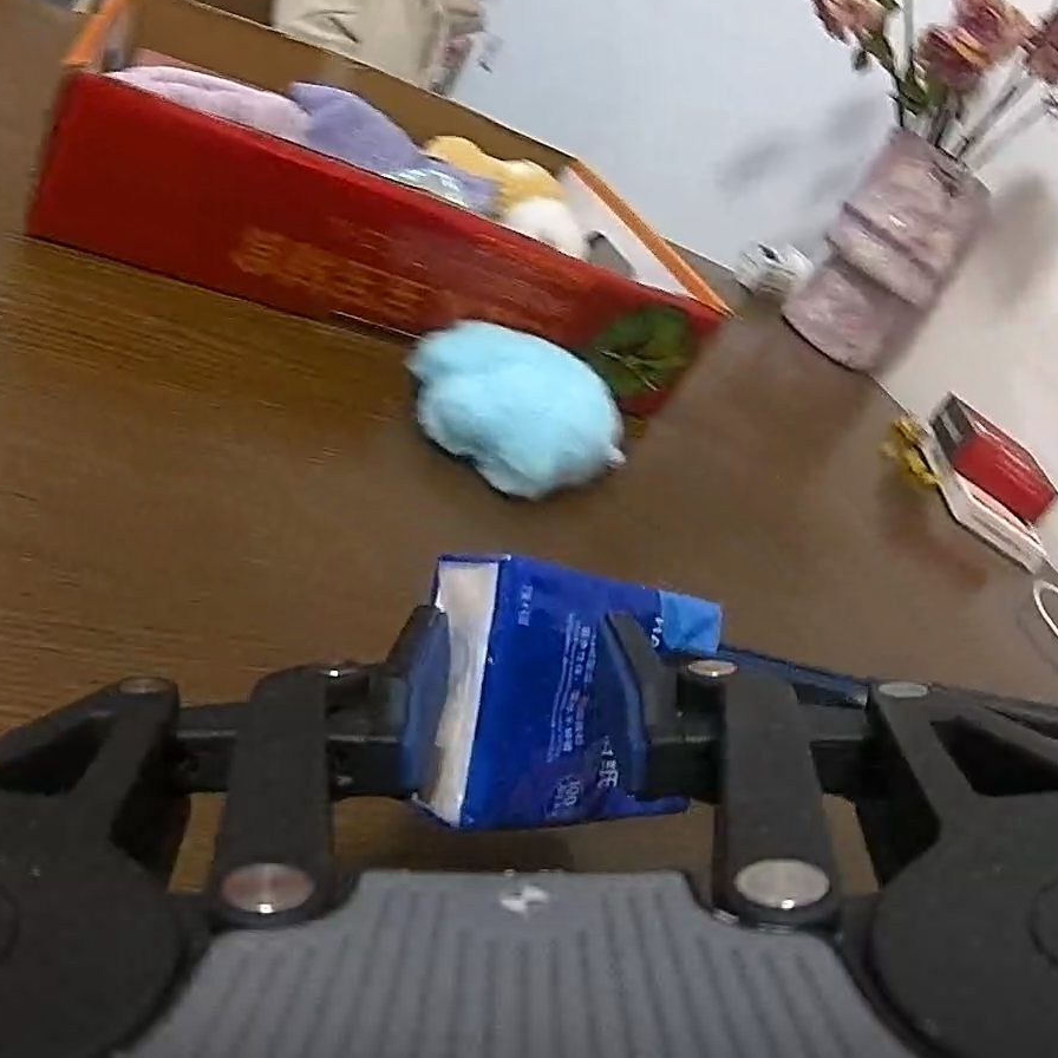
Taking the light blue plush toy as reference, does the box located at <148, 182> lie to the right or left of it in the picture?
[a] right
[b] left
b
with the box located at <148, 182> as reference, is the light blue plush toy up or down in the image
[a] up
[b] down
b
Tell me: is the light blue plush toy closer to or farther from the camera than the blue tissue pack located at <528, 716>?
[a] farther
[b] closer
a
The blue tissue pack doesn't move, so does the box located at <148, 182> have to travel farther from the camera or closer to the camera to get to it?
[a] farther
[b] closer
b
Would a person carrying the blue tissue pack over to the box located at <148, 182> have to move it toward the right or the left side of the photo?
[a] right
[b] left
b
Is the light blue plush toy over 6 centimetres wide?
[a] Yes
[b] No
a
is the blue tissue pack down or up from the box located at <148, 182> in the photo? pick one
[a] up
[b] down
b
